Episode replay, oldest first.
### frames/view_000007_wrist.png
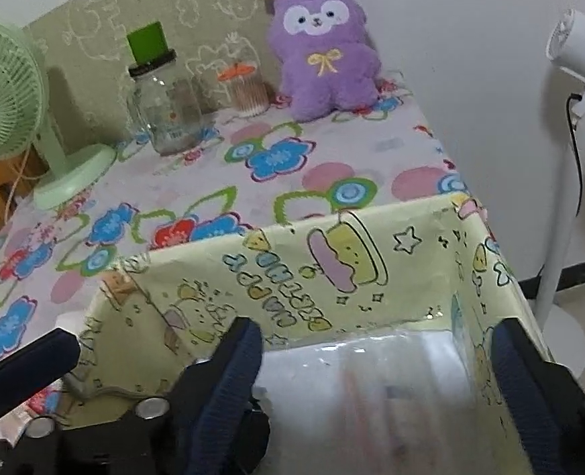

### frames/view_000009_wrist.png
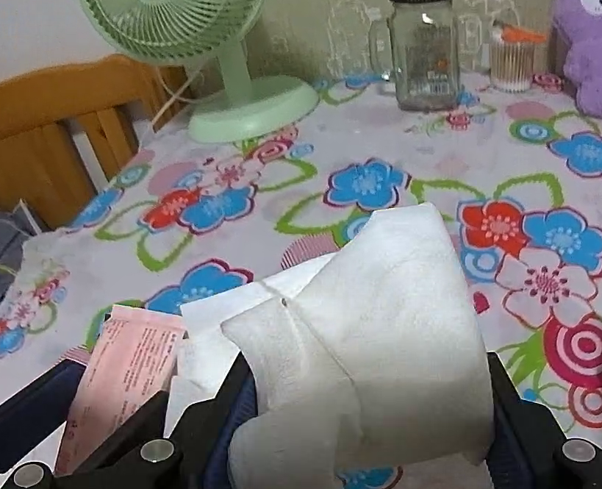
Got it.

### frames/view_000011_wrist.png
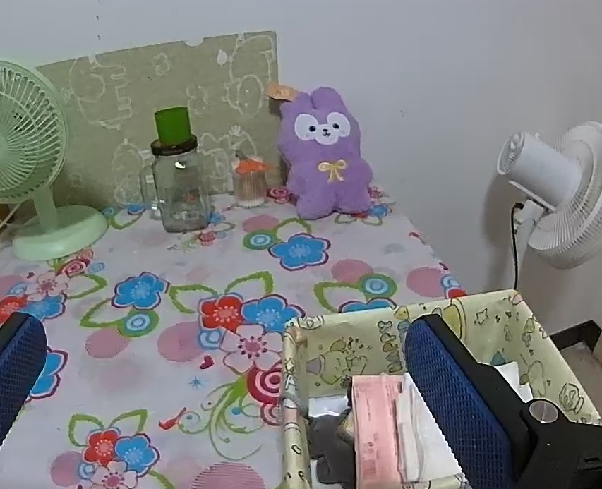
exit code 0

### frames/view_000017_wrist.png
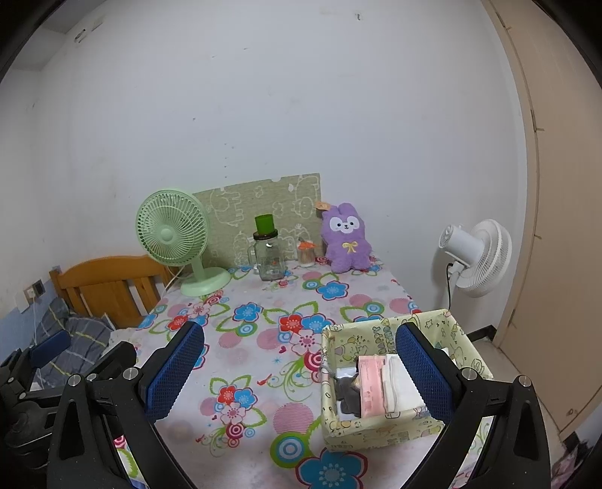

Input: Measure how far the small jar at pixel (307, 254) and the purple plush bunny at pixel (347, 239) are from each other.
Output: 13.5 cm
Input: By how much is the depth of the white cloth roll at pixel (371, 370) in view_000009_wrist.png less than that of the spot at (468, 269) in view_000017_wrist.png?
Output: 55.7 cm
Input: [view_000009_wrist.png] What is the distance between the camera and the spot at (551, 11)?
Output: 47.6 cm
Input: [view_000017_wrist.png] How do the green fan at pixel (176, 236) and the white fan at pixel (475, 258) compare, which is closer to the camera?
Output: The green fan
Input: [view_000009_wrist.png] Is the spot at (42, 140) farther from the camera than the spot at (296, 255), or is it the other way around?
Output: The spot at (42, 140)
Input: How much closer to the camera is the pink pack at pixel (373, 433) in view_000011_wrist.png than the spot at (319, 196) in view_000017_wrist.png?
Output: 47.6 cm
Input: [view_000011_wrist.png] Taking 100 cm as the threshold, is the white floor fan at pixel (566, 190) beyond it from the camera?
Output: No
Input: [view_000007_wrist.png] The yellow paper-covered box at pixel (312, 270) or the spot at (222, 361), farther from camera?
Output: The yellow paper-covered box at pixel (312, 270)
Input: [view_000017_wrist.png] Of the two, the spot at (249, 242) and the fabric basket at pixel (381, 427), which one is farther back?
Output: The spot at (249, 242)
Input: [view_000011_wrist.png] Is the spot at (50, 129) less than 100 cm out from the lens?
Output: Yes
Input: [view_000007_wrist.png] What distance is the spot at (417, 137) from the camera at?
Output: 42.9 cm
